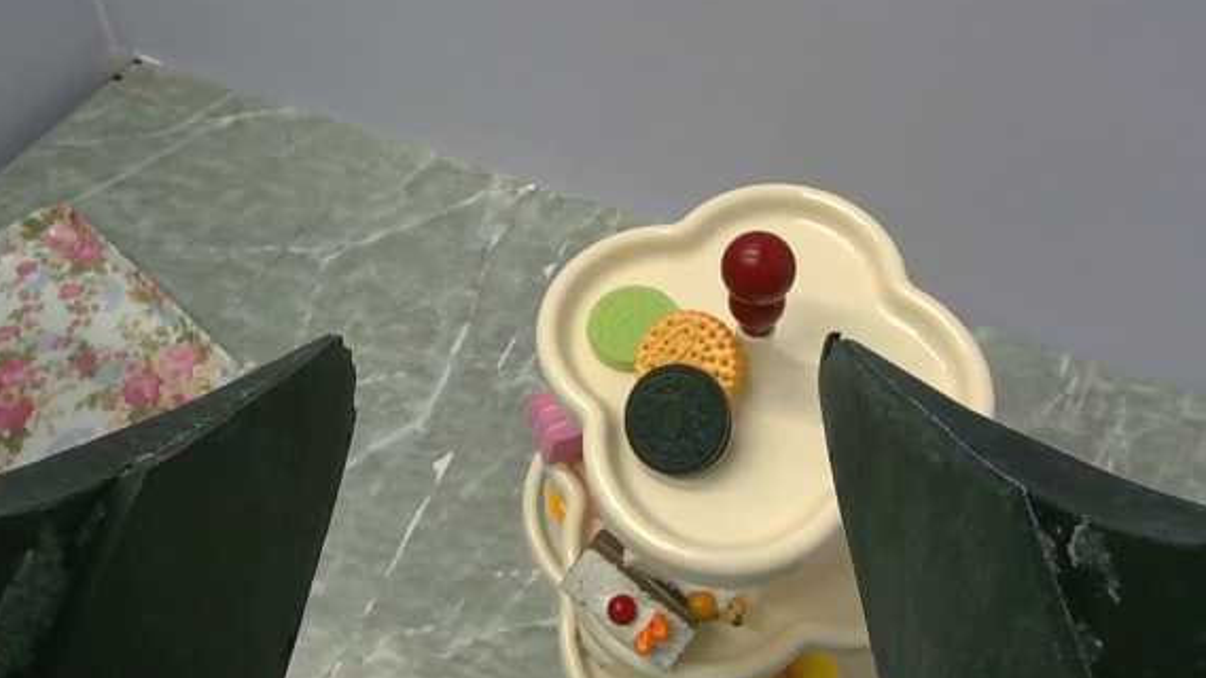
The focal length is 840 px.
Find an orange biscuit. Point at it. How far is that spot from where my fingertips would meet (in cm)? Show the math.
Where the fingertips would meet: pixel (585, 357), depth: about 14.9 cm
Orange biscuit: pixel (687, 337), depth: about 36.3 cm
Ahead = object depth - fingertip depth = 36.3 - 14.9 = 21.4 cm
Right of the fingertips: about 3.7 cm
Down from the fingertips: about 1.8 cm
Distance = sqrt(ahead^2 + right^2 + down^2) = sqrt(21.4^2 + 3.7^2 + 1.8^2) = 21.8 cm
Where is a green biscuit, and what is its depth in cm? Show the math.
Position in the image: (626, 312)
Opposite edges: (598, 355), (650, 288)
Size in pixels = sqrt((650 - 598)^2 + (355 - 288)^2) = 85 px
Actual size: about 4.2 cm
Depth = focal length * actual size / size in pixels = 840 * 4.2 / 85 = 41.5 cm
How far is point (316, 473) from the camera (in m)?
0.13
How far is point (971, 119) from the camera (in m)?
0.59
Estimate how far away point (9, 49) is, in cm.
77.4
